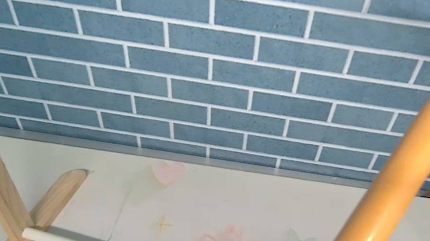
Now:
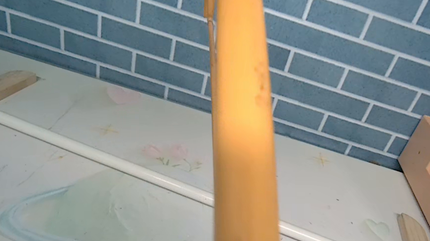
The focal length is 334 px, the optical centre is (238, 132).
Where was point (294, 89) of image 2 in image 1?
[339, 136]
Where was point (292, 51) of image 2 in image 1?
[334, 104]
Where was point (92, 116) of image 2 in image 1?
[145, 208]
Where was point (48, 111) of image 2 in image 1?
[104, 214]
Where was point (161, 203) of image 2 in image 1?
out of view
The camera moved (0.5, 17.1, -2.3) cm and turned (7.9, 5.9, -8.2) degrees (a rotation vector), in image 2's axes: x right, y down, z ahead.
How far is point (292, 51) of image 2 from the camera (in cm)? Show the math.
Match in image 1: (334, 104)
Lens distortion: small, but non-square pixels can throw off triangulation
Depth by eye ≈ 54.5 cm
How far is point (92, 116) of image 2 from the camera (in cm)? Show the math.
Match in image 1: (145, 208)
Lens distortion: small, but non-square pixels can throw off triangulation
Depth by eye ≈ 49.0 cm
